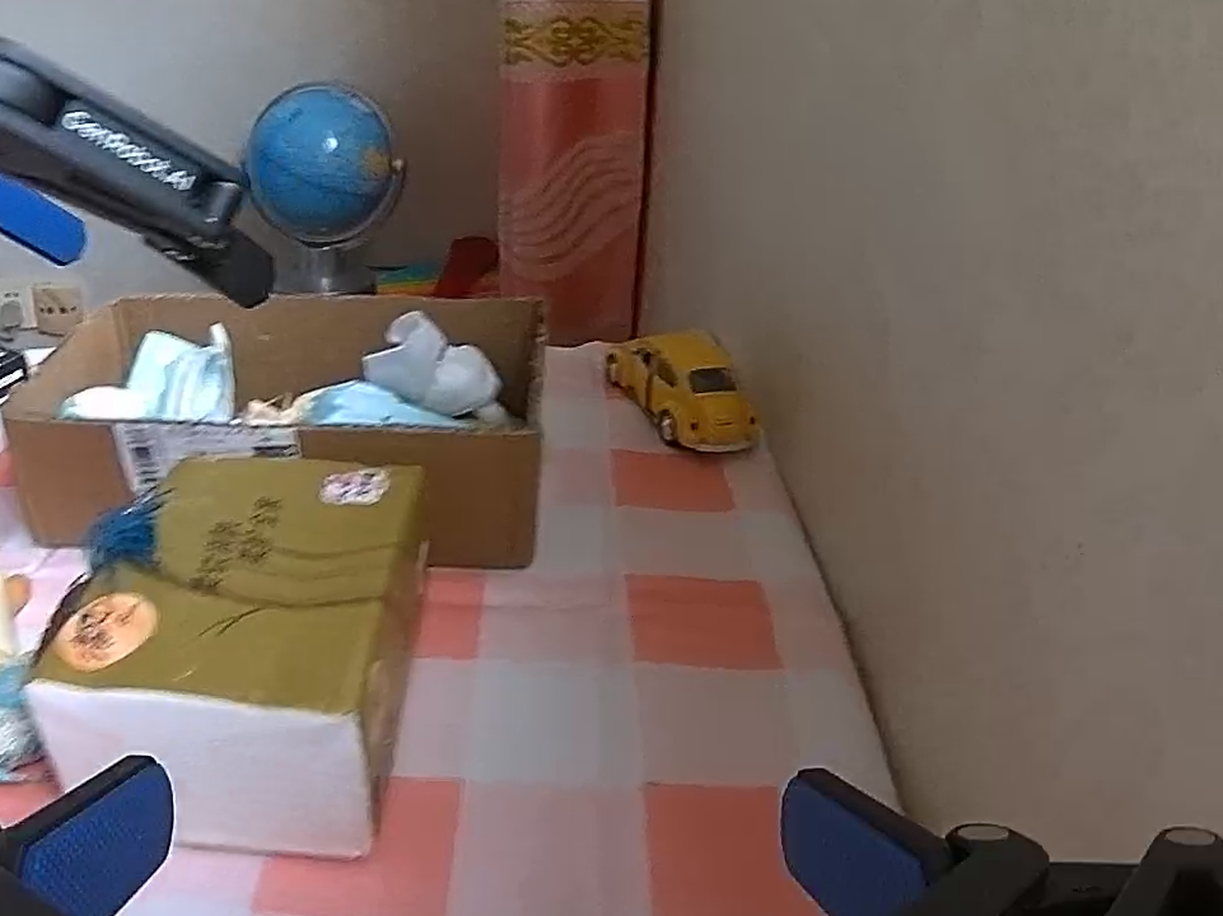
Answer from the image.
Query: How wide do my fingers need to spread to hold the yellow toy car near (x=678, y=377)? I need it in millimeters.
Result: approx. 51 mm
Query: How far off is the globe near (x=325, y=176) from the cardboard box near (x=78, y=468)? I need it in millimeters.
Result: approx. 848 mm
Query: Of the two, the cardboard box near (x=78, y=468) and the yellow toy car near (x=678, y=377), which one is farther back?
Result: the yellow toy car
